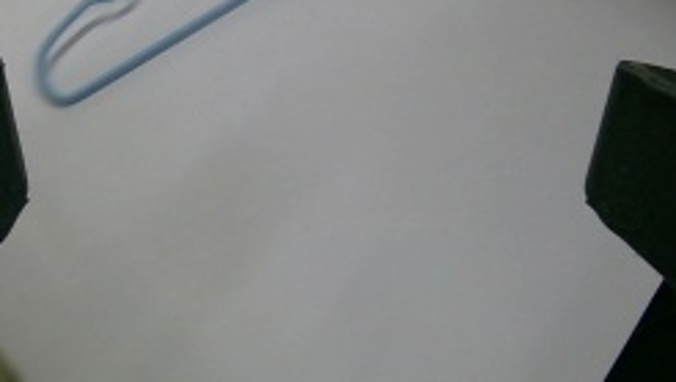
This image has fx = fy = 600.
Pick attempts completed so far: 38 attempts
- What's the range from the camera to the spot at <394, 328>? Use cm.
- Approximately 24.5 centimetres.
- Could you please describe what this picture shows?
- The picture shows part of a blue hanger at the top left of a plain, pale surface, with dark gripper fingers at the left and right edges.
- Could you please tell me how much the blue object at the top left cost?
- Sorry, the photo can't tell that.
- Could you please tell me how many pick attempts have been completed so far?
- 38 attempts
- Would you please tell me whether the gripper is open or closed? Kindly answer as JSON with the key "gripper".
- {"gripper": "open"}
